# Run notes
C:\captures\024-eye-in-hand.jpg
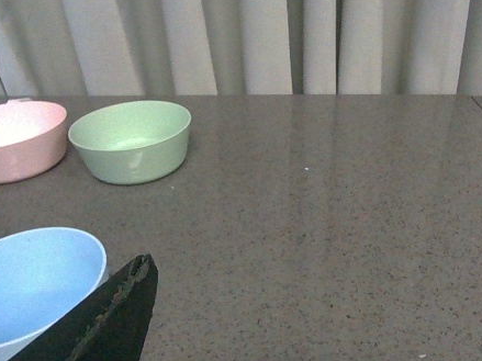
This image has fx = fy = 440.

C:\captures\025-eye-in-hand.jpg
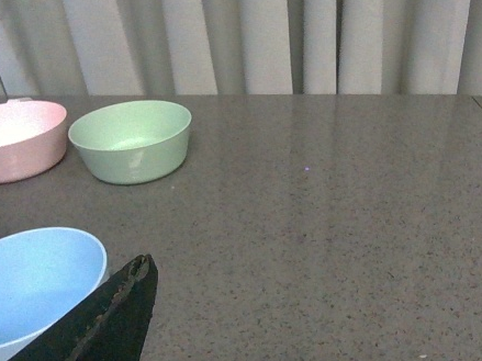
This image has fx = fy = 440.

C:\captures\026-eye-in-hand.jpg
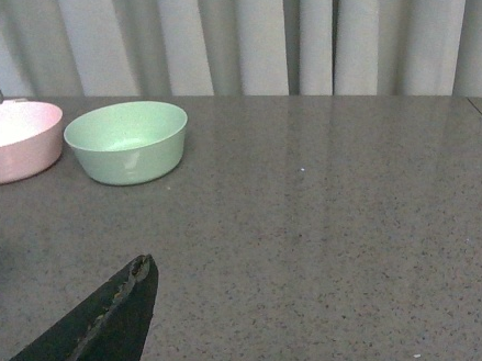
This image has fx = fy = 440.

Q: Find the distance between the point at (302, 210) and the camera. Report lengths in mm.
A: 384 mm.
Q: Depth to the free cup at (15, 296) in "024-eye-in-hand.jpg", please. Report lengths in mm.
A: 252 mm.
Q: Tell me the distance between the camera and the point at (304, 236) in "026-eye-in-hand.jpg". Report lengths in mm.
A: 354 mm.
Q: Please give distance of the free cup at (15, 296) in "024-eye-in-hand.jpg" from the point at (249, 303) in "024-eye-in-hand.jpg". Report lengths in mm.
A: 137 mm.
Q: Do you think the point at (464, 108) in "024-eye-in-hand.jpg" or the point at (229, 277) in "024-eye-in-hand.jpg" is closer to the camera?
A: The point at (229, 277) in "024-eye-in-hand.jpg".
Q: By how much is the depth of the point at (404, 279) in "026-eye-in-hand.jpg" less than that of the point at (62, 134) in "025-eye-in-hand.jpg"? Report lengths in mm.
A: 176 mm.
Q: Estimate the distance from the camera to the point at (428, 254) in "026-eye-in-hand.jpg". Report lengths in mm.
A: 323 mm.
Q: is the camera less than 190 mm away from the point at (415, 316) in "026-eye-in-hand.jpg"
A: No.
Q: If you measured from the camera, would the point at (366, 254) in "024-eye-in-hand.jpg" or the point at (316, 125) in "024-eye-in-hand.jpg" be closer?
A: The point at (366, 254) in "024-eye-in-hand.jpg".
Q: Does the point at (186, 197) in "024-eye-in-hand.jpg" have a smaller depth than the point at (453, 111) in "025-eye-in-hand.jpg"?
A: Yes.
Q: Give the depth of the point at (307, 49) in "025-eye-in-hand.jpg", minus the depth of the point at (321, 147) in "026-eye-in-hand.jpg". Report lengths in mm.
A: 118 mm.
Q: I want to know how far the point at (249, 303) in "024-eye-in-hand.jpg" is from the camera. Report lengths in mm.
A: 297 mm.
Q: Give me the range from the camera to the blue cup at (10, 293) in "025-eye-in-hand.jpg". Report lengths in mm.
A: 250 mm.
